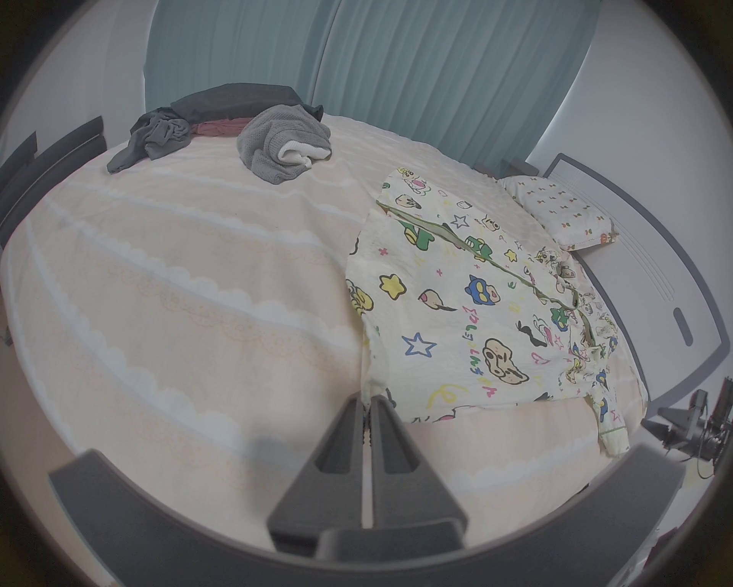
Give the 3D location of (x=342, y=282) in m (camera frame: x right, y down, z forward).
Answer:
(-0.018, -0.008, 0.157)

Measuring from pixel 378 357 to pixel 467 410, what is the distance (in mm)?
72

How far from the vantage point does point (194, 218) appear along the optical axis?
156mm

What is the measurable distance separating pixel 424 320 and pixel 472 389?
6.1cm

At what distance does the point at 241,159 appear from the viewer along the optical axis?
250 millimetres

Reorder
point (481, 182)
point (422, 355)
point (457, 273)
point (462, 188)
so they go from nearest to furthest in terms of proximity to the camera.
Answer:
1. point (422, 355)
2. point (457, 273)
3. point (462, 188)
4. point (481, 182)

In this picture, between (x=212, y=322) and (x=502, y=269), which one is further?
(x=502, y=269)

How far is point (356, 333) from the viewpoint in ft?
0.432

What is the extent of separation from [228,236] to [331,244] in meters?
0.098

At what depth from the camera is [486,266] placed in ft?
0.765

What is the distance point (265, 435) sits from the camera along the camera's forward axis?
0.268 feet

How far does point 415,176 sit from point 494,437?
42.0cm

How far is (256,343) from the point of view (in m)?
0.110

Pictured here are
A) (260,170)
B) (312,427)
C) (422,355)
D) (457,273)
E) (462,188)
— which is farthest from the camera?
(462,188)

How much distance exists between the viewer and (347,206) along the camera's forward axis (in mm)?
233

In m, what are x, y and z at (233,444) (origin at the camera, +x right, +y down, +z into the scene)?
(-0.067, 0.077, 0.073)

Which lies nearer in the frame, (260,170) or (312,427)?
(312,427)

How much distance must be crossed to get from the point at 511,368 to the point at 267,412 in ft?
0.601

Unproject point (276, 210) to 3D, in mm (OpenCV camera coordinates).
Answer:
(-97, -90, 196)

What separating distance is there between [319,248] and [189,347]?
0.128 meters

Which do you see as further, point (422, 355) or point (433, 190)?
point (433, 190)

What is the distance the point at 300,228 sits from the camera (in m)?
0.185

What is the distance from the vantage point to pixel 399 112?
41.47 inches
